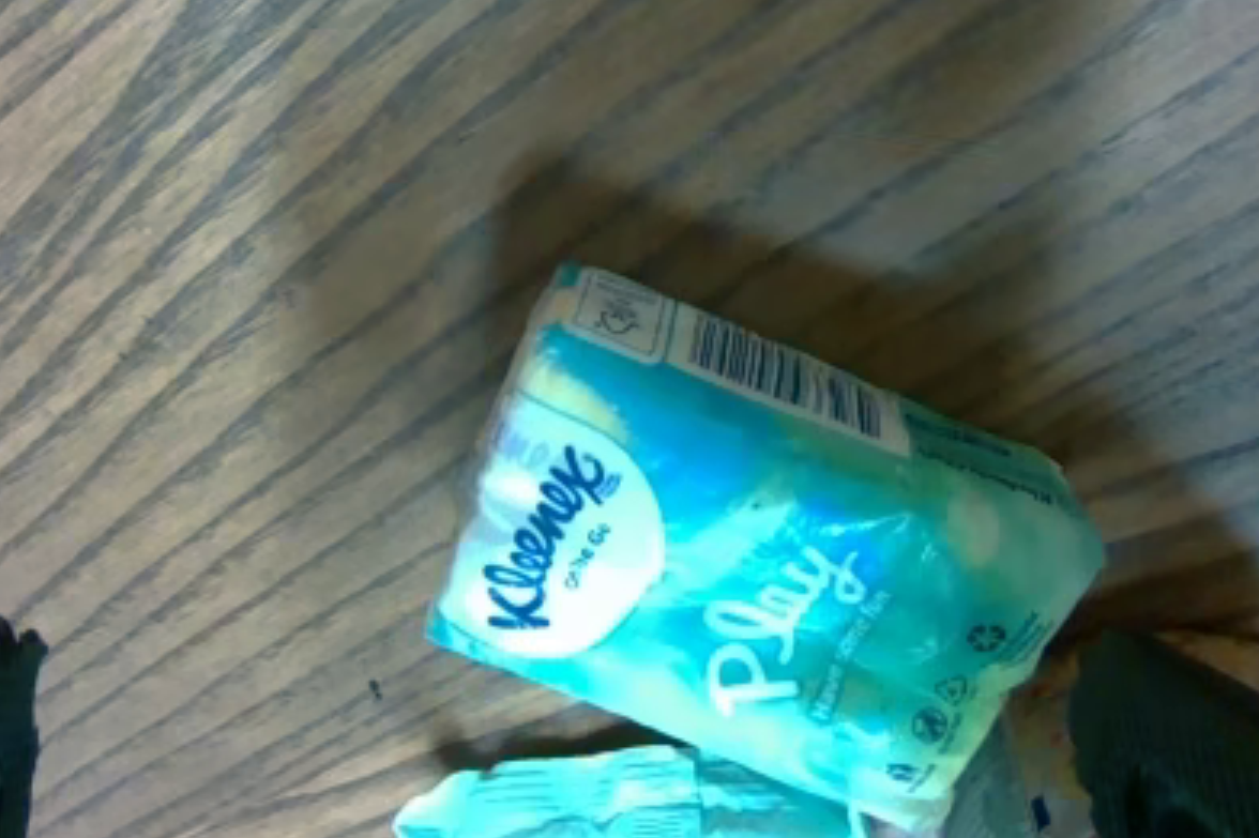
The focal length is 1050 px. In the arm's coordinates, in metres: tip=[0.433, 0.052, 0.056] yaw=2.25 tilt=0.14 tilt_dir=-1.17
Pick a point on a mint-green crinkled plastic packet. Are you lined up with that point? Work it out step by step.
Mint-green crinkled plastic packet: pixel (769, 560)
Going straight down, the gripper lands at: (616, 475)
Offset right in the image ≈ 0.019 m
Offset up in the image ≈ -0.010 m
Image right, in the arm's axes = (cos(yaw), sin(yaw)) = (cos(2.25), sin(2.25)) = (-0.628, 0.778)
Image up, in the arm's axes = (-sin(yaw), cos(yaw)) = (-0.778, -0.628)
Move = offset right · image right + offset up · image up = 0.019 · (-0.628, 0.778) + (-0.010) · (-0.778, -0.628) = (-0.004, 0.021) m
Target = tip + move = (0.433, 0.052) + (-0.004, 0.021) = (0.429, 0.073) m
Length of the move = √((-0.004)² + 0.021²) = 0.021 m
Lined up (within 0.02 m)? 0.021 ≥ 0.02, so no
